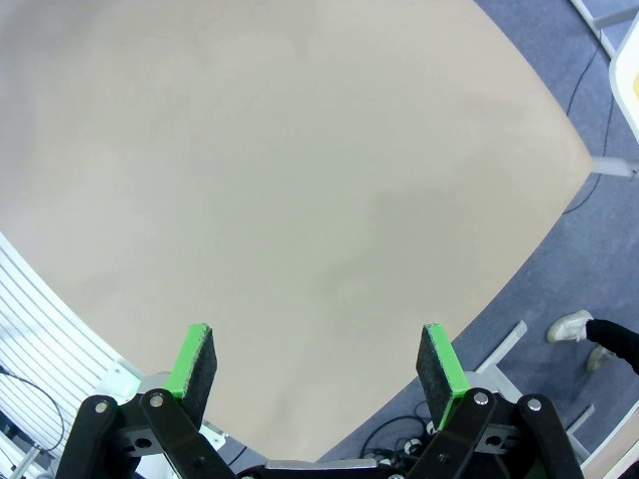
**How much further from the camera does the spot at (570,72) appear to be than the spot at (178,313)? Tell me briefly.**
81.1 centimeters farther.

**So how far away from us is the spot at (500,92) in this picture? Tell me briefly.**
36.7 centimeters.

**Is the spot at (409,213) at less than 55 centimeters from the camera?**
yep

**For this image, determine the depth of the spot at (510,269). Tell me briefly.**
Looks like 41.0 centimeters.

